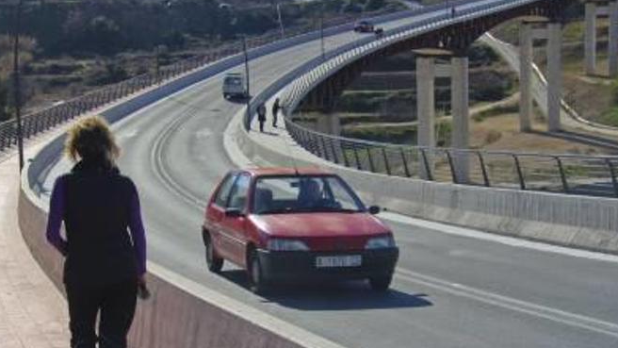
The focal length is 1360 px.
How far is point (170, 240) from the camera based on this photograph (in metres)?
24.8

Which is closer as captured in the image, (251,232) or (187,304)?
(187,304)

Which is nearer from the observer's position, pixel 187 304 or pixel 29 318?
pixel 187 304

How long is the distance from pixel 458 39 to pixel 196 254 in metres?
57.8

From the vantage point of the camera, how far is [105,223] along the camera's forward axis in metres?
7.68

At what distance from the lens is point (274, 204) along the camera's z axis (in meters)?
16.6

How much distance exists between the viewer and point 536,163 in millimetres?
47994

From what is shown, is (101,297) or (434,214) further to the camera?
(434,214)

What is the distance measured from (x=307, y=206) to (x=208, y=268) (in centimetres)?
285

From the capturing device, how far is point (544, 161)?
1786 inches

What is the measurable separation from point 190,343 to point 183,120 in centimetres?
6734

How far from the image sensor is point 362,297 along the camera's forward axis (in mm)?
15795

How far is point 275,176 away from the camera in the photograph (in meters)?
16.9

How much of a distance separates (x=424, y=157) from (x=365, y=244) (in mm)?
18386

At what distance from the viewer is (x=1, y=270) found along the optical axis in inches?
707

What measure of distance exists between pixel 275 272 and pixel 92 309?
7752 mm

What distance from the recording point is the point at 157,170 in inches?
2001

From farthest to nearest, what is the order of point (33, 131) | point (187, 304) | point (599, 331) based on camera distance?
point (33, 131)
point (599, 331)
point (187, 304)

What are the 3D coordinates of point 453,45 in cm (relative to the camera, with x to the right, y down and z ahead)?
(824, -731, 7792)

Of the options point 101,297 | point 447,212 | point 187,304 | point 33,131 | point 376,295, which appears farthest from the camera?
point 33,131

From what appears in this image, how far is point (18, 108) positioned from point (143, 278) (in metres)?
44.0

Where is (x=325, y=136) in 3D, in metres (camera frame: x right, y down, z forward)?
(0.53, -1.22, 44.18)

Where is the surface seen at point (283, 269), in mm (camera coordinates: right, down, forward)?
(-294, 1079, 15448)
